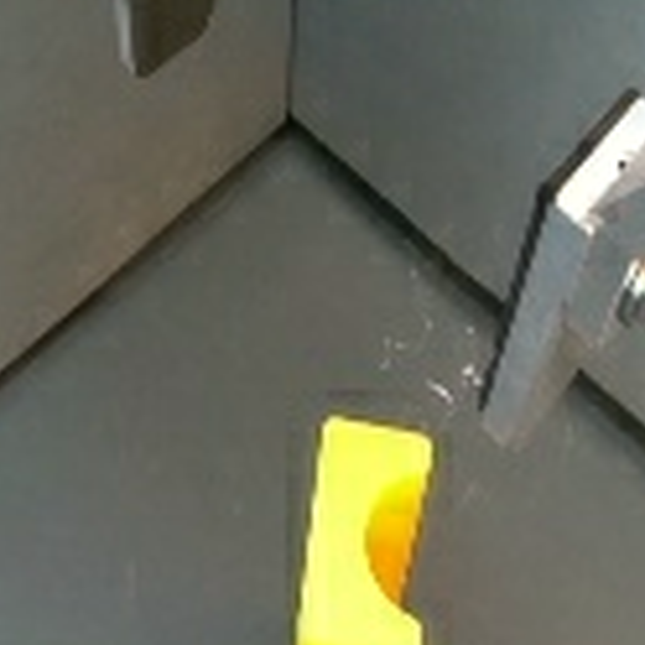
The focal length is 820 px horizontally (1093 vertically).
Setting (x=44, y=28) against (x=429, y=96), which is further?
(x=429, y=96)

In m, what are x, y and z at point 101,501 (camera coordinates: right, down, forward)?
(-0.088, 0.053, 0.316)

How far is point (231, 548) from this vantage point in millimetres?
310

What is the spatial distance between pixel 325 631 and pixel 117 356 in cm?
18.8

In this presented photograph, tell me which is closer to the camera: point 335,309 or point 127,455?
point 127,455

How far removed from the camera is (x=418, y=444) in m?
0.217

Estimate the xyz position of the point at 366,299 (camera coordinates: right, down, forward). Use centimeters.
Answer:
(1.9, -0.8, 37.2)

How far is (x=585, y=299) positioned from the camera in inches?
4.77

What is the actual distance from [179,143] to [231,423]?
108mm

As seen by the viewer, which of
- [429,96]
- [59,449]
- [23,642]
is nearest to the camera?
[23,642]

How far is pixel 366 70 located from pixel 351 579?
24.3cm

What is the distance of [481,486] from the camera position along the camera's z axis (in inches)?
12.93

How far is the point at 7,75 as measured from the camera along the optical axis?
1.095 ft

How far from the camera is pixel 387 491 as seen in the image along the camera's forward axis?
0.214 meters

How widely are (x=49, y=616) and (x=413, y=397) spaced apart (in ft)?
0.525

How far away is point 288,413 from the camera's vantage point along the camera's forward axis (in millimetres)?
340

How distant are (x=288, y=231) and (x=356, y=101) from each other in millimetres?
58

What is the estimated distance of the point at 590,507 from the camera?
0.326 metres

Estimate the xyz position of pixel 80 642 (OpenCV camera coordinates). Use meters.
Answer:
(-0.088, 0.087, 0.289)

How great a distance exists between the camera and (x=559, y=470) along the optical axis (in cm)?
33.4

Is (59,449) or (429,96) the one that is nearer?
(59,449)

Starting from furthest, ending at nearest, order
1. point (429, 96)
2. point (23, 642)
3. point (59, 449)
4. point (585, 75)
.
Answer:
point (429, 96), point (585, 75), point (59, 449), point (23, 642)

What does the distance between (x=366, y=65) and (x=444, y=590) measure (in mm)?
193
